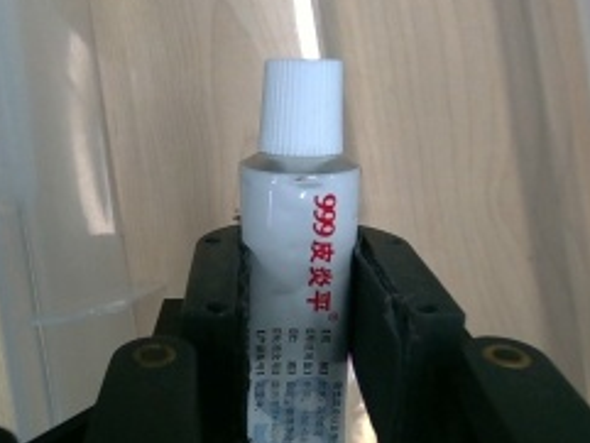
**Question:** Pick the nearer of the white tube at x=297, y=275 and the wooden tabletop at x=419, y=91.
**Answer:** The white tube

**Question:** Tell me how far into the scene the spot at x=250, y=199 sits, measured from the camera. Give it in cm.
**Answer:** 9.1 centimetres

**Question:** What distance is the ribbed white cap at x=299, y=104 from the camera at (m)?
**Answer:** 0.091 metres

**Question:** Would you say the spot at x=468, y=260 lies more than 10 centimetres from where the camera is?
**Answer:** Yes

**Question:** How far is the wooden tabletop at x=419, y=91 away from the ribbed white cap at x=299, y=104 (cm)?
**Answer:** 14.0 centimetres

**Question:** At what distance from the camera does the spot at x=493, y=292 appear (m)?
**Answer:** 0.219 metres

